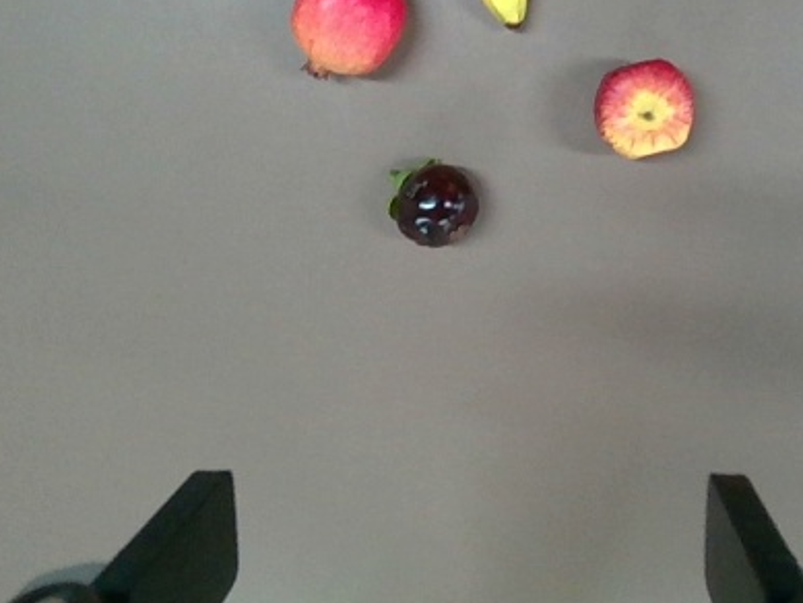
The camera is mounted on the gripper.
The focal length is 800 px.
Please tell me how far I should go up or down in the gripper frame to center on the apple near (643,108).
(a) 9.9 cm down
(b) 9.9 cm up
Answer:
(b)
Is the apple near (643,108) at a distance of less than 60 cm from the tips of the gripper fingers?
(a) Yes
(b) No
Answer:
(a)
